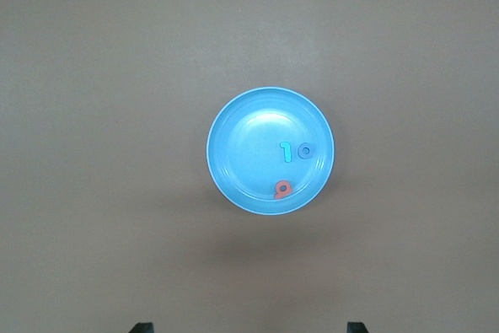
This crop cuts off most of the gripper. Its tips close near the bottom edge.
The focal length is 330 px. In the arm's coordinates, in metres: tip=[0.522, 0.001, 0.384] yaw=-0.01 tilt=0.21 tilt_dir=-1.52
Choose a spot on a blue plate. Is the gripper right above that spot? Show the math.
Blue plate: pixel (270, 139)
Where the gripper would land: (262, 175)
Error right in the picture ≈ 0.016 m
Error up in the picture ≈ 0.057 m
Picture right, in the arm's axes = (cos(yaw), sin(yaw)) = (cos(-0.01), sin(-0.01)) = (1.000, -0.010)
Picture up, in the arm's axes = (-sin(yaw), cos(yaw)) = (0.010, 1.000)
Move = error right * picture right + error up * picture up = 0.016 * (1.000, -0.010) + 0.057 * (0.010, 1.000) = (0.017, 0.057) m
New position = tip + move = (0.522, 0.001) + (0.017, 0.057) = (0.539, 0.058) m
Length of the move = sqrt(0.017^2 + 0.057^2) = 0.059 m
Lined up (within 0.02 m)? 0.059 >= 0.02, so no
